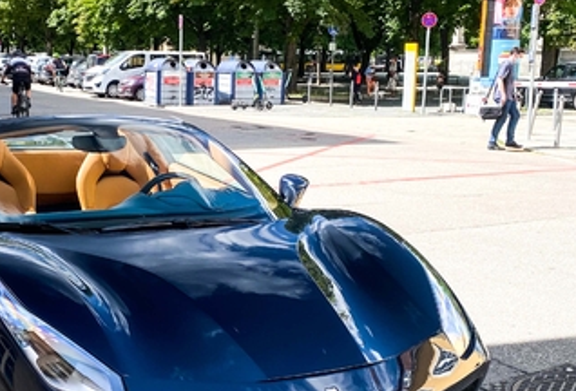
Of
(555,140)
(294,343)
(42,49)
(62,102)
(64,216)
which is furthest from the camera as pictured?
(42,49)

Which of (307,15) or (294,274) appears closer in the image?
(294,274)

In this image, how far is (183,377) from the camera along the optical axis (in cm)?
253

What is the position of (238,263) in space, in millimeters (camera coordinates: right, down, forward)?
(-178, 242, 3197)

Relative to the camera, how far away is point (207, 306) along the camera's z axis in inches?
112

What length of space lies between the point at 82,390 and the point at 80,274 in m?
0.58

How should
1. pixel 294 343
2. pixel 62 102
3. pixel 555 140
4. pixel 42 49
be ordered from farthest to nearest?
pixel 42 49 → pixel 62 102 → pixel 555 140 → pixel 294 343

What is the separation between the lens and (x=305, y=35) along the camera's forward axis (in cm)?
3941

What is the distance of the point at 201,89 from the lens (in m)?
31.1

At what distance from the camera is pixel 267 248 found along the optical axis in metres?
3.39

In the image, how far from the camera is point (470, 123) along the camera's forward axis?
2497cm

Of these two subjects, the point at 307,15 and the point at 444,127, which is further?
the point at 307,15

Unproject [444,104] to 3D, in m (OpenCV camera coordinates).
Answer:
(5.57, -3.27, 33.08)

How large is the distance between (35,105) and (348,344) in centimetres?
2749

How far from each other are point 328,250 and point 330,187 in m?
7.94

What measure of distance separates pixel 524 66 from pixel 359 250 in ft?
101

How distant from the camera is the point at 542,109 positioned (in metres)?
33.0

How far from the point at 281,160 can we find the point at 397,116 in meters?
13.7

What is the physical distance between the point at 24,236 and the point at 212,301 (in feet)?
3.04

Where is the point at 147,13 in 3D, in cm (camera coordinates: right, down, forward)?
(-631, -817, 4027)

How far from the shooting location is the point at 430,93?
127ft

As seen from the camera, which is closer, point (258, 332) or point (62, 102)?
point (258, 332)

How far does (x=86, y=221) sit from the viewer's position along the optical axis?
11.9 ft
